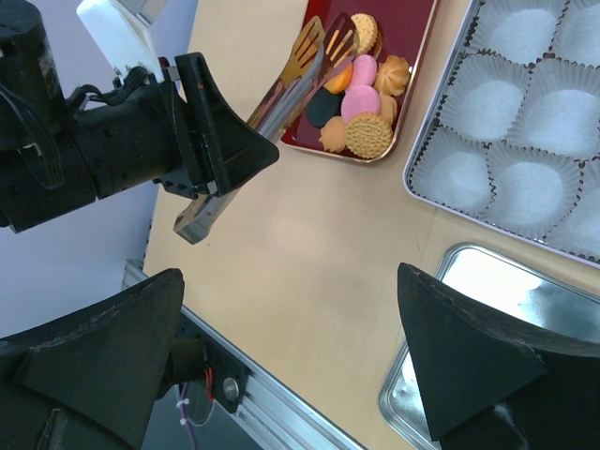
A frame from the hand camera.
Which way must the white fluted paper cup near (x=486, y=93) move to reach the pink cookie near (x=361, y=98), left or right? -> Left
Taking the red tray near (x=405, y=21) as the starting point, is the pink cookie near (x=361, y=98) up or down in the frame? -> Down
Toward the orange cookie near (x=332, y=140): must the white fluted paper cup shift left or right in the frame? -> Left
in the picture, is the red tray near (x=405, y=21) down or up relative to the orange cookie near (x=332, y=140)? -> Up
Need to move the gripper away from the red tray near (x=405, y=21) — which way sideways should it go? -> Left
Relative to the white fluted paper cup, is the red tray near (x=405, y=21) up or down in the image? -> Up
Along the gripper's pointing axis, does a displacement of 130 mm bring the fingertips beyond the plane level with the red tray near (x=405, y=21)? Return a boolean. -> False
